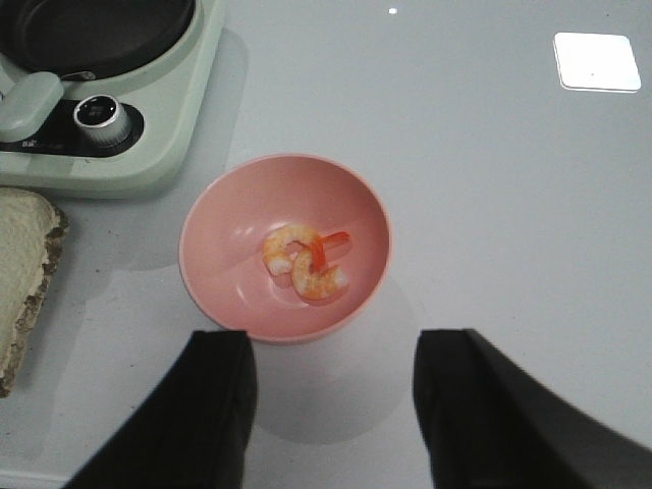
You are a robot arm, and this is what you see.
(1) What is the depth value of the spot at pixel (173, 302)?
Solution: 14.1 inches.
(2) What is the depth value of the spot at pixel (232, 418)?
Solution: 3.3 inches.
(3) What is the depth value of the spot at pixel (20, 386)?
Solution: 13.1 inches.
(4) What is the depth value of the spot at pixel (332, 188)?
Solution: 14.1 inches.
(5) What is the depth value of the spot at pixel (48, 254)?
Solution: 13.5 inches.
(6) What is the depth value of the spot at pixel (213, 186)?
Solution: 13.4 inches.
